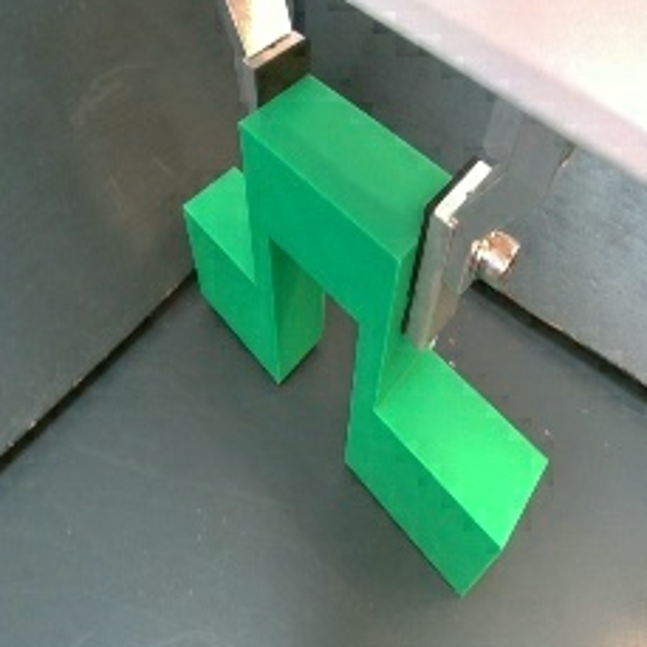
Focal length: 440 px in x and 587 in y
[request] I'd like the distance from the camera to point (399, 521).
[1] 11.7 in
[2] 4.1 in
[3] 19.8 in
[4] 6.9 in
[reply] 4
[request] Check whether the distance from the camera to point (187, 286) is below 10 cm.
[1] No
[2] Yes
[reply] 1
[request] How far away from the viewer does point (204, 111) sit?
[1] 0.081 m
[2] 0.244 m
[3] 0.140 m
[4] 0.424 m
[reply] 2
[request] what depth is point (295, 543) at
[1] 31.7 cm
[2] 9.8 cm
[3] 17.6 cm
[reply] 3
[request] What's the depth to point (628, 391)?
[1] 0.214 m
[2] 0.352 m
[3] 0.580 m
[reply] 1
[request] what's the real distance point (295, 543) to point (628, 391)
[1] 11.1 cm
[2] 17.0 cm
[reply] 2
